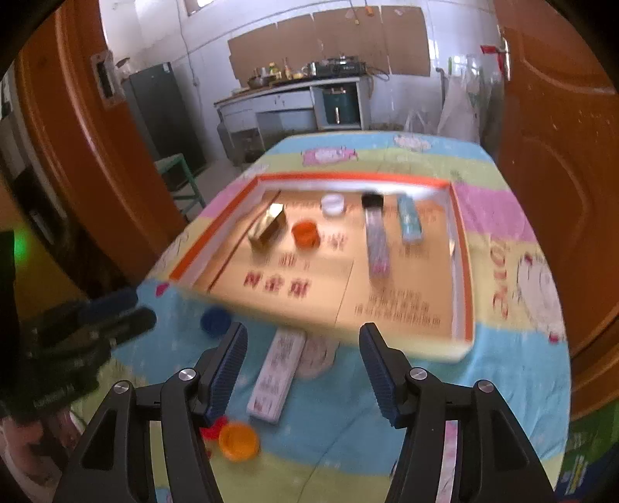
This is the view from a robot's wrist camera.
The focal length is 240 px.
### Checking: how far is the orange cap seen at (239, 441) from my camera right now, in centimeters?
Roughly 13.8 centimeters.

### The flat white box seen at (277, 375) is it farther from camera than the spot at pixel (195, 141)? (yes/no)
no

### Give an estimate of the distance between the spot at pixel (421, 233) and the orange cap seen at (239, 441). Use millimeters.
Estimated: 257 millimeters.

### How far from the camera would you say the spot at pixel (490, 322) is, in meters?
That's 0.163 meters.

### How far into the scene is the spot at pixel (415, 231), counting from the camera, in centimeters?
I'd estimate 23.4 centimeters.

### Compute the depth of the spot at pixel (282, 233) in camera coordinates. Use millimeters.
296 millimeters, roughly.

